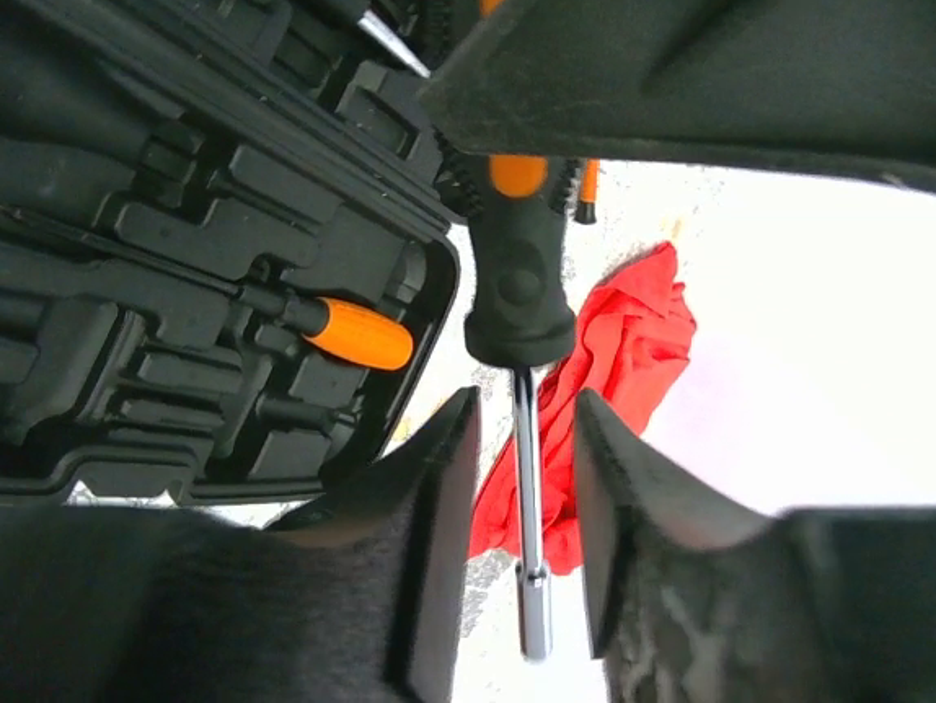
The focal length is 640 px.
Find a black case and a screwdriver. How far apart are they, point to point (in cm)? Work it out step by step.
Black case: at (193, 116), depth ≈ 21.2 cm
Screwdriver: at (349, 331), depth ≈ 29.0 cm
Difference across the image ≈ 8.0 cm
Depth difference = 29.0 - 21.2 = 7.8 cm
Total distance = √(difference across the image² + depth difference²) = √(8.0² + 7.8²) = 11.2 cm
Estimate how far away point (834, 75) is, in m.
0.084
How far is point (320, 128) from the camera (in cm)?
24.4
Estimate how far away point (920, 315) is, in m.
0.638
